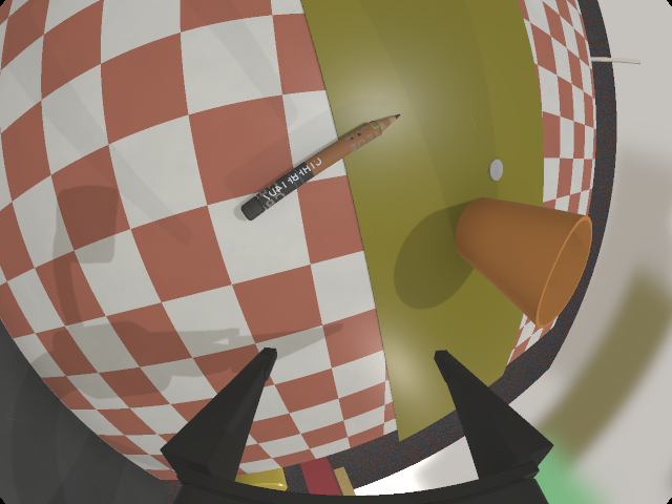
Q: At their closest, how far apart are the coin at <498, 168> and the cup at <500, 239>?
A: 18mm
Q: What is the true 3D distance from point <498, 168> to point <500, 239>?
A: 87mm
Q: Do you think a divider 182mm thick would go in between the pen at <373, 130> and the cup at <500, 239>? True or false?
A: False
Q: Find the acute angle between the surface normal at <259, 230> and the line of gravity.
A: 0°
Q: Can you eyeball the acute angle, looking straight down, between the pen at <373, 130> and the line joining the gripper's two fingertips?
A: 32°
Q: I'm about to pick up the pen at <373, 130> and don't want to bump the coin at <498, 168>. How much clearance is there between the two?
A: 108mm
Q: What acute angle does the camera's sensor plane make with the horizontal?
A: 29°
